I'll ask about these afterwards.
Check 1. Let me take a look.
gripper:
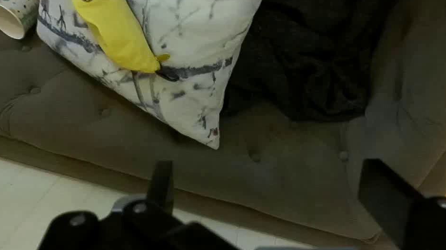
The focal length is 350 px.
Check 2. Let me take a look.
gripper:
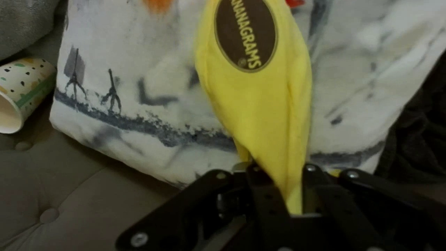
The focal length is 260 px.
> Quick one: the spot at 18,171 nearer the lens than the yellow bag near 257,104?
Nope
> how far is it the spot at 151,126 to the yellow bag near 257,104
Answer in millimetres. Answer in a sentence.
The actual distance between the spot at 151,126 and the yellow bag near 257,104 is close to 143 mm.
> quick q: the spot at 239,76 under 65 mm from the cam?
Nope
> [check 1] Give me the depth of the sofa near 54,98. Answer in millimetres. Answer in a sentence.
The sofa near 54,98 has a depth from the camera of 689 mm.
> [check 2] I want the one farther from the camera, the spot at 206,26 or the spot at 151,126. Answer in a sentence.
Between the spot at 206,26 and the spot at 151,126, the more distant from the lens is the spot at 151,126.
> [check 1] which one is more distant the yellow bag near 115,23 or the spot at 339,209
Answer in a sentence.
Looking at the yellow bag near 115,23 and the spot at 339,209, the one further back is the spot at 339,209.
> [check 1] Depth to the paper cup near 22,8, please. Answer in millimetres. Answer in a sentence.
As far as I can tell, the paper cup near 22,8 is 727 mm from the camera.
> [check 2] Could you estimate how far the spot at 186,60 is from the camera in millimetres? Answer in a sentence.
Along the camera's viewing axis, the spot at 186,60 is 225 mm out.
